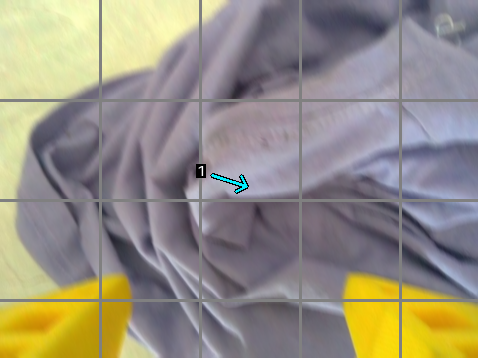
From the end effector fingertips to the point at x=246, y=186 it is 5.6 centimeters.
